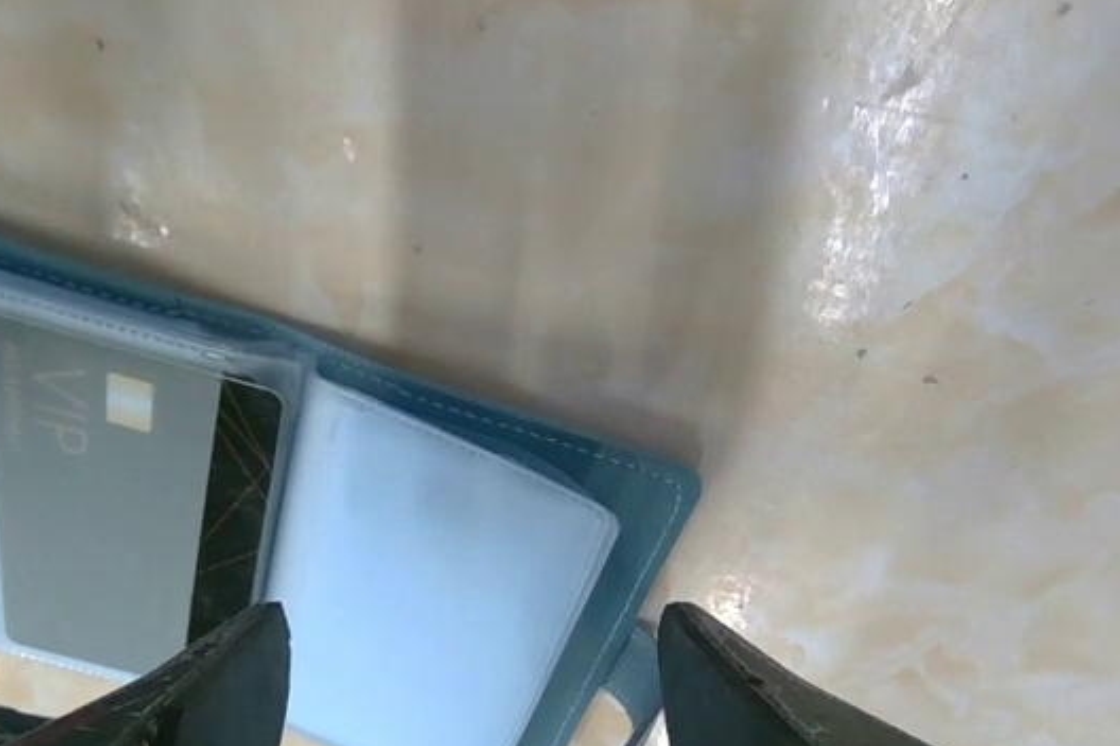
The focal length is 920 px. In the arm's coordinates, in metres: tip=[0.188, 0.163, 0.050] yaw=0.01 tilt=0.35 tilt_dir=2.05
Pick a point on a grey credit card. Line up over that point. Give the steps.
Grey credit card: pixel (130, 433)
Spot straight below the gripper: (495, 539)
Offset right in the image ≈ -0.071 m
Offset up in the image ≈ 0.014 m
Image right, in the arm's axes = (cos(yaw), sin(yaw)) = (cos(0.01), sin(0.01)) = (1.000, 0.010)
Image up, in the arm's axes = (-sin(yaw), cos(yaw)) = (-0.010, 1.000)
Move = offset right × image right + offset up × image up = -0.071 × (1.000, 0.010) + 0.014 × (-0.010, 1.000) = (-0.071, 0.013) m
New position = tip + move = (0.188, 0.163) + (-0.071, 0.013) = (0.117, 0.176) m
Distance to move = √((-0.071)² + 0.013²) = 0.072 m
Lined up already (within 0.02 m)? 0.072 ≥ 0.02, so no
